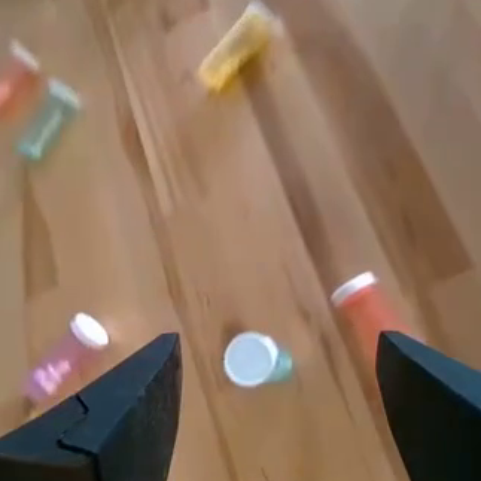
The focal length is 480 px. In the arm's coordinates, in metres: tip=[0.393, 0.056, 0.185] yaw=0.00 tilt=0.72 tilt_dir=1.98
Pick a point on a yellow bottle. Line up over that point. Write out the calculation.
Yellow bottle: pixel (253, 29)
Going straight down, the gripper lands at: (367, 389)
Gap right in the picture ~ -0.060 m
Gap up in the picture ~ 0.251 m
Picture right, in the arm's axes = (cos(yaw), sin(yaw)) = (cos(0.00), sin(0.00)) = (1.000, 0.000)
Picture up, in the arm's axes = (-sin(yaw), cos(yaw)) = (0.000, 1.000)
Move = gap right * picture right + gap up * picture up = -0.060 * (1.000, 0.000) + 0.251 * (0.000, 1.000) = (-0.060, 0.251) m
New position = tip + move = (0.393, 0.056) + (-0.060, 0.251) = (0.333, 0.307) m
Distance to move = sqrt((-0.060)**2 + 0.251**2) = 0.258 m
Lined up to begin with (within 0.02 m)? 0.258 >= 0.02, so no
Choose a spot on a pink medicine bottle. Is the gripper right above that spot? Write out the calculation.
Pink medicine bottle: pixel (81, 343)
Going straight down, the gripper lands at: (367, 389)
Gap right in the picture ~ -0.190 m
Gap up in the picture ~ 0.032 m
Picture right, in the arm's axes = (cos(yaw), sin(yaw)) = (cos(0.00), sin(0.00)) = (1.000, 0.000)
Picture up, in the arm's axes = (-sin(yaw), cos(yaw)) = (0.000, 1.000)
Move = gap right * picture right + gap up * picture up = -0.190 * (1.000, 0.000) + 0.032 * (0.000, 1.000) = (-0.190, 0.032) m
New position = tip + move = (0.393, 0.056) + (-0.190, 0.032) = (0.203, 0.088) m
Distance to move = sqrt((-0.190)**2 + 0.032**2) = 0.193 m
Lined up (within 0.02 m)? 0.193 >= 0.02, so no
